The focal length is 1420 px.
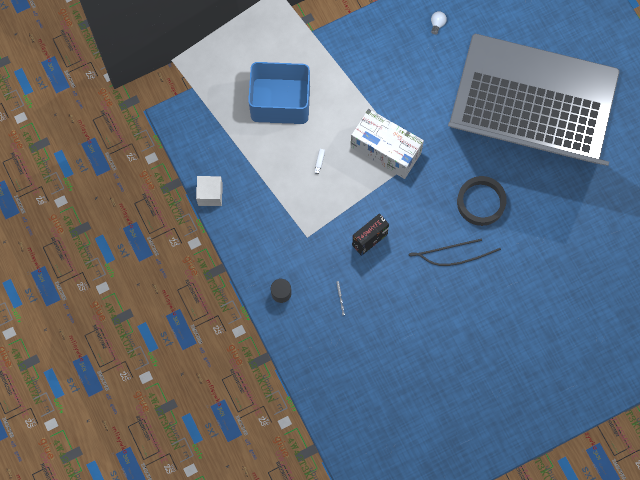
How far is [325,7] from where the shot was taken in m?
3.675

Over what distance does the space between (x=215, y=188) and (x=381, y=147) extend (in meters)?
0.337

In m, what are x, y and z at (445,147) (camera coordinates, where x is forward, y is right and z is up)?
(2.879, 0.254, 0.187)

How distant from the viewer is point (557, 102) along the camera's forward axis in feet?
9.483

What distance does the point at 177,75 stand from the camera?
142.74 inches

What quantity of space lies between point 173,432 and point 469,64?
1.144 meters

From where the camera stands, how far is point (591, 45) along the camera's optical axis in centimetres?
293.8

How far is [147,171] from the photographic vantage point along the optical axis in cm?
355.5

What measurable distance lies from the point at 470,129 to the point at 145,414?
3.839 ft

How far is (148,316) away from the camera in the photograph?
135.98 inches

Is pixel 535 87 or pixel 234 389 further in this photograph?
pixel 234 389

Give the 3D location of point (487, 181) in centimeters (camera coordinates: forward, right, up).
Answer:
(283.3, 33.4, 11.7)

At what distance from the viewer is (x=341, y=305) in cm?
278.5

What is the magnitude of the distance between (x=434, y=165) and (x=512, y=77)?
24.7cm

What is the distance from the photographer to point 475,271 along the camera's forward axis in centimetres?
280.8

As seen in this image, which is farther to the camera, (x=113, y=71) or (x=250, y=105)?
(x=113, y=71)

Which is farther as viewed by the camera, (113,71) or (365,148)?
(113,71)
